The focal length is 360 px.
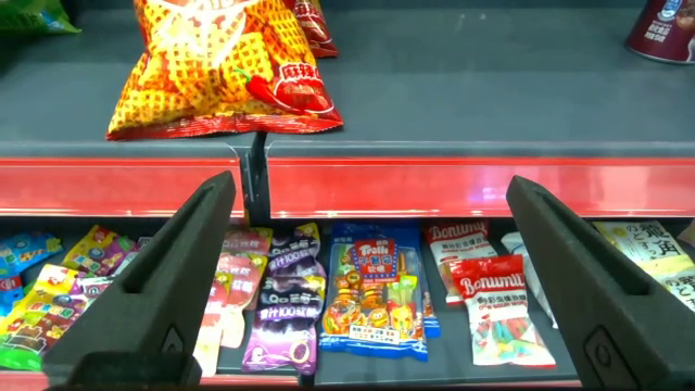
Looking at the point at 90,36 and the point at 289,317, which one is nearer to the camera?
the point at 90,36

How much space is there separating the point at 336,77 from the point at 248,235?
359 millimetres

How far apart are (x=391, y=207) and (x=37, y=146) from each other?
200 mm

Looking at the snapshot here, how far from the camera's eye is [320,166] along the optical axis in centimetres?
19.4

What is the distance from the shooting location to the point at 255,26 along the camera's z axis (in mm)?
184

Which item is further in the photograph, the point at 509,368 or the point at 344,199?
the point at 509,368

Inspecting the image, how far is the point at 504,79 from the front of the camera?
0.26 m

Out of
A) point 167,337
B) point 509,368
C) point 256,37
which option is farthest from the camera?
point 509,368

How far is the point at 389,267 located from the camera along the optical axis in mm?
500

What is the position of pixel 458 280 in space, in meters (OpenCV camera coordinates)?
(0.155, 0.112, 0.496)

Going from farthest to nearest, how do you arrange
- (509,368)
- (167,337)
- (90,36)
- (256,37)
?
1. (509,368)
2. (90,36)
3. (256,37)
4. (167,337)

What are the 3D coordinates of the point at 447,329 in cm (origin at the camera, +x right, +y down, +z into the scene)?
(13.2, 17.0, 46.8)

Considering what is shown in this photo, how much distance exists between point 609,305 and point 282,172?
15.6 cm

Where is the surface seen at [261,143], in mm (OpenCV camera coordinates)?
(-52, -34, 211)

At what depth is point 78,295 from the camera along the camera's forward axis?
0.48 metres

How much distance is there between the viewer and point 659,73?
27.6 centimetres

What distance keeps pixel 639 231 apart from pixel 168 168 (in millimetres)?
682

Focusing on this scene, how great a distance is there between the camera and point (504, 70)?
27.4 cm

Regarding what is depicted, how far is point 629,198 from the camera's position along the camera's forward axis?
0.664 feet

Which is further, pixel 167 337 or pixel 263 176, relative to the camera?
pixel 263 176

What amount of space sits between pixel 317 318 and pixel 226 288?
132mm

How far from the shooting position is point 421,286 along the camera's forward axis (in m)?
0.49

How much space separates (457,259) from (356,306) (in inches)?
6.71
